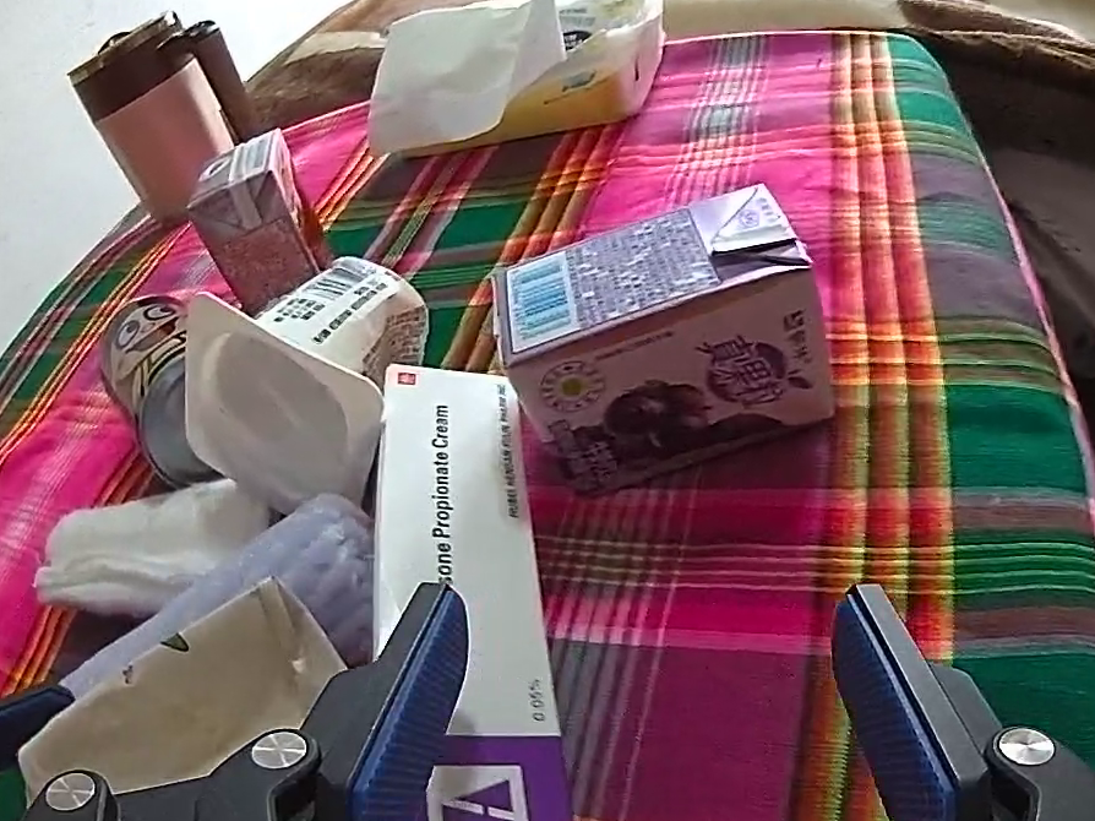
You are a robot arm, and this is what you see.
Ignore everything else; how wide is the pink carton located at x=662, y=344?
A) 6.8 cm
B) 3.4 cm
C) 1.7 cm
A) 6.8 cm

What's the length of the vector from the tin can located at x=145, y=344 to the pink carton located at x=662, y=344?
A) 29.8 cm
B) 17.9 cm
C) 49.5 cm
B) 17.9 cm

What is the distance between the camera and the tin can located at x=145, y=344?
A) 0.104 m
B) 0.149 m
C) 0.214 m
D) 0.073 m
C) 0.214 m

